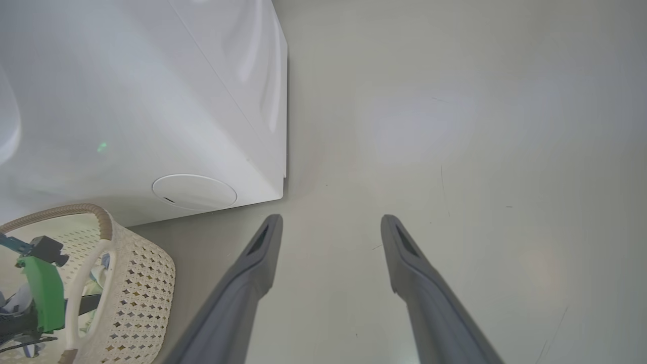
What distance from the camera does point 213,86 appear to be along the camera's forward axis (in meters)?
0.237

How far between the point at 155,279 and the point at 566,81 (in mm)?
657

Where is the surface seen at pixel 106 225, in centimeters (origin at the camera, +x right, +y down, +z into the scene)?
(-25.3, 5.1, 28.1)

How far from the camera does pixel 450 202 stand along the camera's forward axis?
0.321 meters

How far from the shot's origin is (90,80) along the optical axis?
0.179 m

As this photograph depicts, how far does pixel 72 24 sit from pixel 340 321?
35.0 centimetres

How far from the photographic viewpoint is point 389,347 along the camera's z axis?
26.4cm

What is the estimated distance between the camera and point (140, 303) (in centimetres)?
29.6

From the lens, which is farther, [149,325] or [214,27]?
[149,325]

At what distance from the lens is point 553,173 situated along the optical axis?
302mm

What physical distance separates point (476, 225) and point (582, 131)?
0.200 meters

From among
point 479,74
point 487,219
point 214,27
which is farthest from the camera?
point 479,74

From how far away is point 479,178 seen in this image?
32.5 cm

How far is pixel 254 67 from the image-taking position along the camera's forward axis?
355 mm

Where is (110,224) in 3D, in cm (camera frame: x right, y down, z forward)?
(-25.0, 5.0, 28.4)

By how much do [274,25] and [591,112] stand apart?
0.558m

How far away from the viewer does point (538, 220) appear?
282 mm

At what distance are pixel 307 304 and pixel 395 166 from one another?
0.224 m

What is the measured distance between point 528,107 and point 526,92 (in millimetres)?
31

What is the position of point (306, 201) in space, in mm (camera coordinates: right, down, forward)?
(-27, 30, 382)

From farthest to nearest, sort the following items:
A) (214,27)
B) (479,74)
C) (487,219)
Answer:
(479,74), (487,219), (214,27)

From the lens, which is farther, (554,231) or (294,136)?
(294,136)

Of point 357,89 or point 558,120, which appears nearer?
point 558,120
